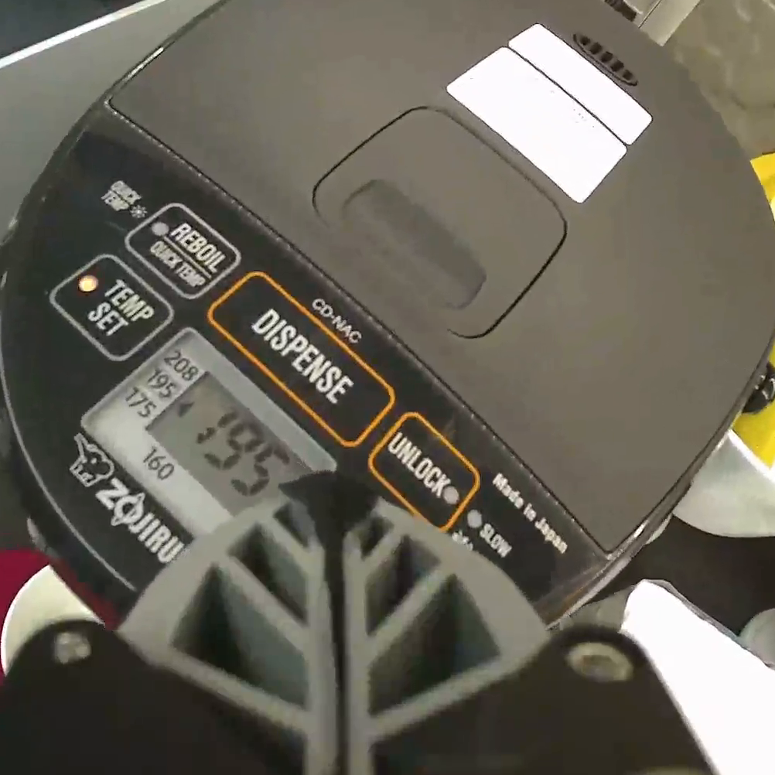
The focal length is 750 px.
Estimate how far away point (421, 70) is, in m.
0.225
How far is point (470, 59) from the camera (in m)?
0.234
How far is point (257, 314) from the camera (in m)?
0.168
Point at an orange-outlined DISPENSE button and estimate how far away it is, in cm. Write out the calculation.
Location: (322, 375)
Opposite edges: (228, 289), (376, 424)
Apparent size = √((376 - 228)² + (424 - 289)²) = 200 px
Actual size ≈ 4.4 cm
Distance = focal length × actual size / apparent size = 750 × 4.4 / 200 = 16.5 cm
